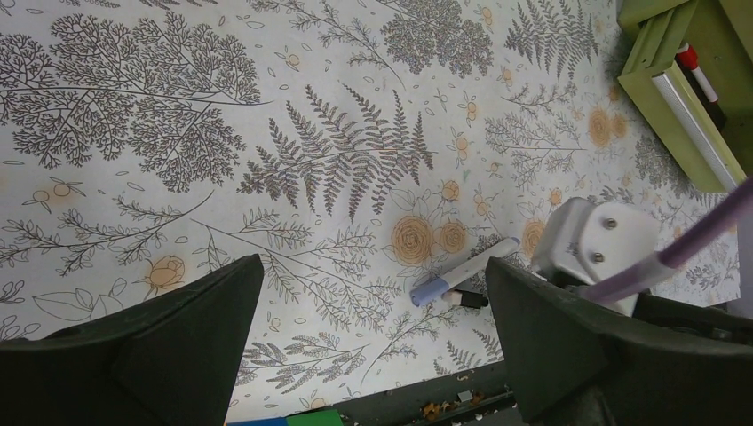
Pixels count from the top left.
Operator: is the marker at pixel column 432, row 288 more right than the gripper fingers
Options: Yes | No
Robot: Yes
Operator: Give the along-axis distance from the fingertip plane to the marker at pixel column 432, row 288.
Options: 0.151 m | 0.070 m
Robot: 0.070 m
